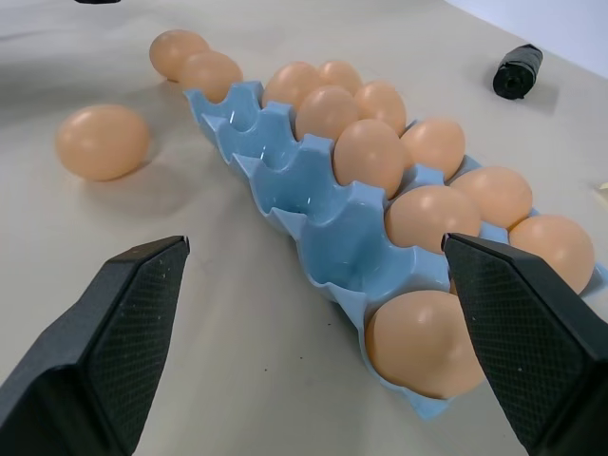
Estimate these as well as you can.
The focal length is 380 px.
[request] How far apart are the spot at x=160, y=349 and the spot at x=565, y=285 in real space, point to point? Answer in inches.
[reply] 3.2 in
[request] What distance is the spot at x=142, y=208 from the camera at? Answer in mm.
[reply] 214 mm
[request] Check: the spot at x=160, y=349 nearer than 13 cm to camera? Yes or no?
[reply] yes
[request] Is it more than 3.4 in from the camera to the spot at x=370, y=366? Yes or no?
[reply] yes
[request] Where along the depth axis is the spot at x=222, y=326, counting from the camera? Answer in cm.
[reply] 16.7 cm
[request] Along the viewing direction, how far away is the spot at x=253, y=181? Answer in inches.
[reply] 7.6 in
